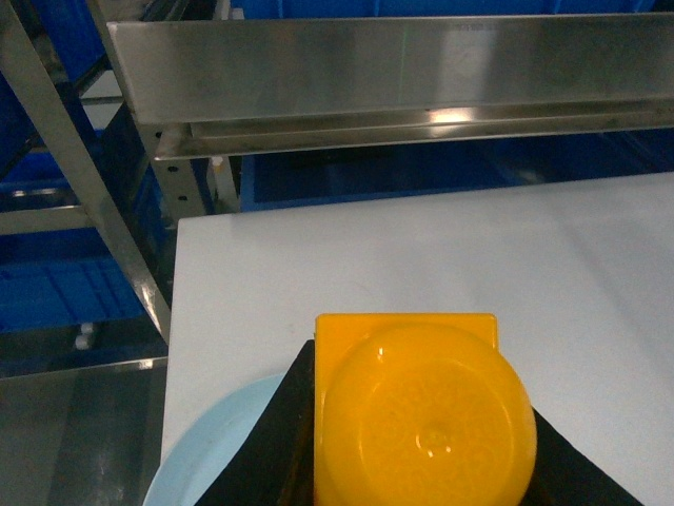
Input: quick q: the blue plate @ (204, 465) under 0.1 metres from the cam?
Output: no
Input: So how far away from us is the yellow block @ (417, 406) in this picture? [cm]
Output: 6.3 centimetres
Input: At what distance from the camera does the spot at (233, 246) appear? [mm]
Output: 390 millimetres
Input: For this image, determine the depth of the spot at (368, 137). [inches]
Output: 14.3 inches
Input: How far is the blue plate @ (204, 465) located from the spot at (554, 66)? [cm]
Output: 38.9 centimetres
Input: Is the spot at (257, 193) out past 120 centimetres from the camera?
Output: no
